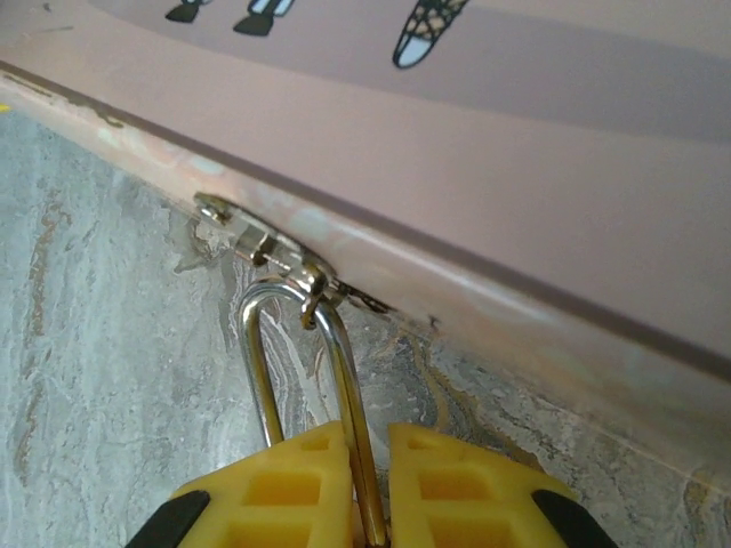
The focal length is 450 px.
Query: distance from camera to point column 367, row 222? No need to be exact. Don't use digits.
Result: seven centimetres
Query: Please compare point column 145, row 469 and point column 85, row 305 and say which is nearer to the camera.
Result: point column 145, row 469
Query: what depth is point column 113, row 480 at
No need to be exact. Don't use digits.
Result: fourteen centimetres
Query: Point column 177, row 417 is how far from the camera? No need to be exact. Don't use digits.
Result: fourteen centimetres
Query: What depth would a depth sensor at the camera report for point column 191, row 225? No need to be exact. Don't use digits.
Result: seventeen centimetres
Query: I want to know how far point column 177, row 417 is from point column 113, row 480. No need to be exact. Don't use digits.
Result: three centimetres
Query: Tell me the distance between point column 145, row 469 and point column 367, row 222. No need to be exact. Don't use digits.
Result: twelve centimetres
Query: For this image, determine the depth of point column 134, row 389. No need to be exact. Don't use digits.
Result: fifteen centimetres
